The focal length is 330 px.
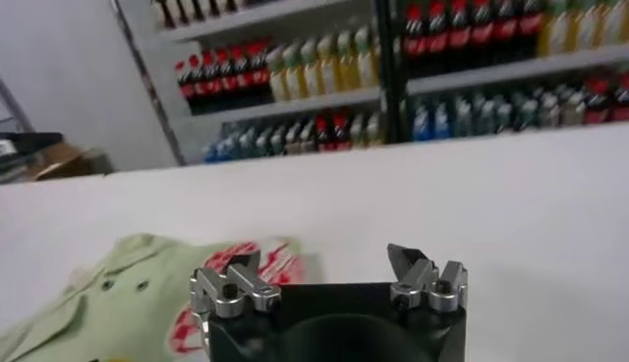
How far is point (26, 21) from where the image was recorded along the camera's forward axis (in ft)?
6.97

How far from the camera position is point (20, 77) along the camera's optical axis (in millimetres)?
2351

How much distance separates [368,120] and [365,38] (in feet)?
1.12

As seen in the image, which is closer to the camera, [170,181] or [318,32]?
[170,181]

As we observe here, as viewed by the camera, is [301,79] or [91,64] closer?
[301,79]

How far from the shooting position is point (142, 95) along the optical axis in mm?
2207

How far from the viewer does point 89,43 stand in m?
2.10

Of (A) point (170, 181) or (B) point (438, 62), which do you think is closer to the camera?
(A) point (170, 181)

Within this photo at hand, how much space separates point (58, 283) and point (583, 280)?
0.62 m

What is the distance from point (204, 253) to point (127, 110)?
230.0 centimetres

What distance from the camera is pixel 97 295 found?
40.6 centimetres

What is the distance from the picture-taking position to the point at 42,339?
0.35 metres

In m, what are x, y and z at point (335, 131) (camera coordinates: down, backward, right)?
(-0.224, -1.371, 0.074)

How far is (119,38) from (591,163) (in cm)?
244.1

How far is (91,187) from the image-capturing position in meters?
0.75

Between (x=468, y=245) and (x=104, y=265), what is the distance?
483 mm

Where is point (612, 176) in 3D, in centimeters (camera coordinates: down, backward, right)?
(-1.0, -39.2, 35.8)

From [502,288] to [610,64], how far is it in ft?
4.54

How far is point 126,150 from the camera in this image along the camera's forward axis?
2.49m

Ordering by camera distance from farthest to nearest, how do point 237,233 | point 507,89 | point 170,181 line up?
point 507,89 > point 170,181 > point 237,233

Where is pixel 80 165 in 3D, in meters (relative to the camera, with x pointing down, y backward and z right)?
(-0.148, -2.501, -1.842)

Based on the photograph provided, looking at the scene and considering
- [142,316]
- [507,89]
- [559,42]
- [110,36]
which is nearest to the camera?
[142,316]

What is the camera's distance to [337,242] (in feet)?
1.31
